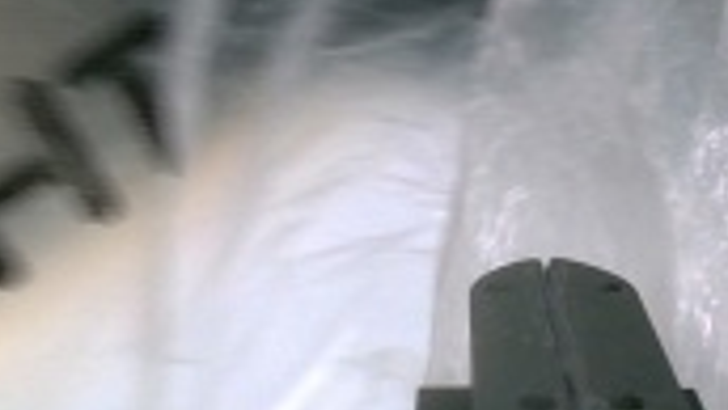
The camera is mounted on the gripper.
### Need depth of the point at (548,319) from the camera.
~0.104 m

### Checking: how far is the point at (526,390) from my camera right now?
~0.084 m

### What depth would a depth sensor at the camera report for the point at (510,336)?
~0.097 m

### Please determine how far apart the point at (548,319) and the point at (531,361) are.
~0.015 m

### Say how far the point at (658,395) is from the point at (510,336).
~0.020 m

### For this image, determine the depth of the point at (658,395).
~0.081 m

